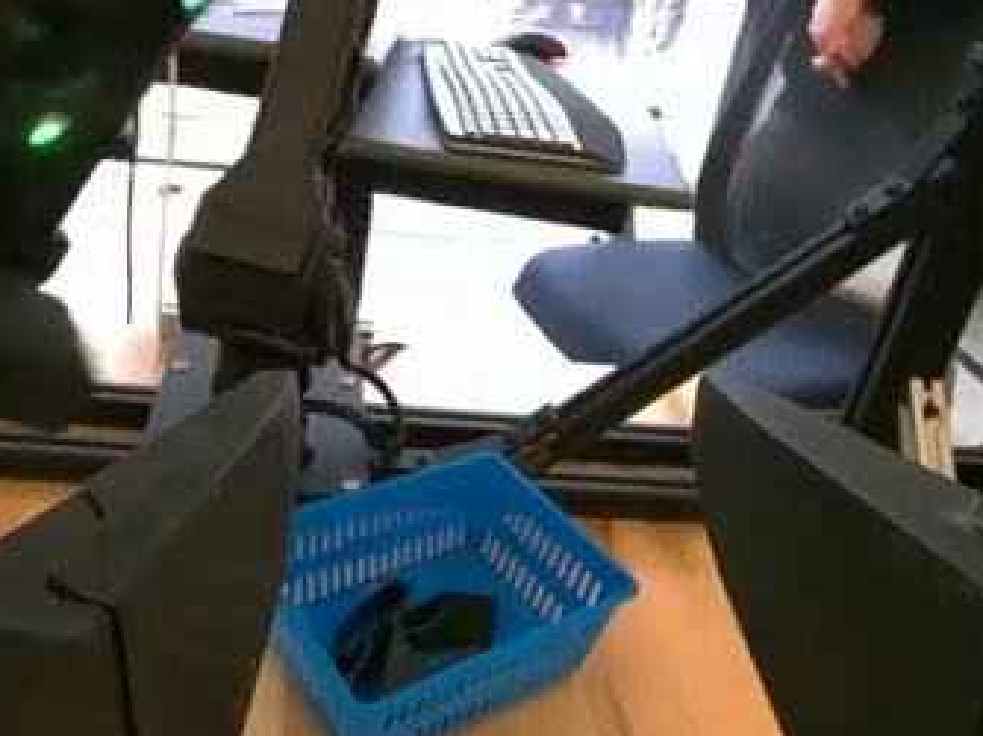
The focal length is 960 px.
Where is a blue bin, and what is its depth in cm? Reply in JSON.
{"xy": [445, 531], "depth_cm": 50.3}
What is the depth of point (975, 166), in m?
0.483
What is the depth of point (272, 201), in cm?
48.0
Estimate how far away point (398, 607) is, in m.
0.454
